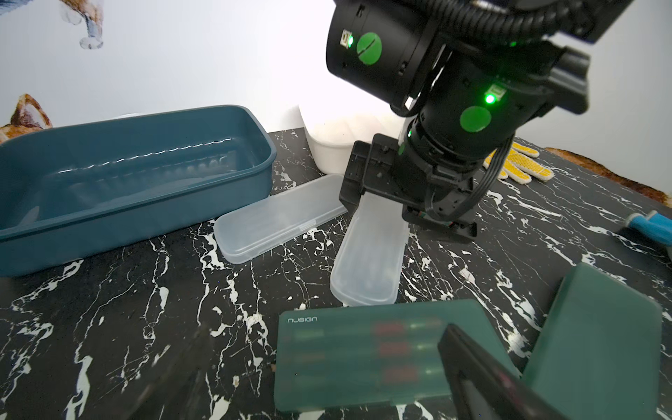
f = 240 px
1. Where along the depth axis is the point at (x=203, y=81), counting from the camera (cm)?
about 47.8 centimetres
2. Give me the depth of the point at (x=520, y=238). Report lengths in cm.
about 33.2 centimetres
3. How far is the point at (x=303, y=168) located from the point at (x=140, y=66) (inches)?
about 13.6 inches
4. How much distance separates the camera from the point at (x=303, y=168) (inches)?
about 17.5 inches
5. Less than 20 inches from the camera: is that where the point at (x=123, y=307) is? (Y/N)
Y
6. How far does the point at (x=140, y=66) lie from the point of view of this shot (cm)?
about 43.1 centimetres
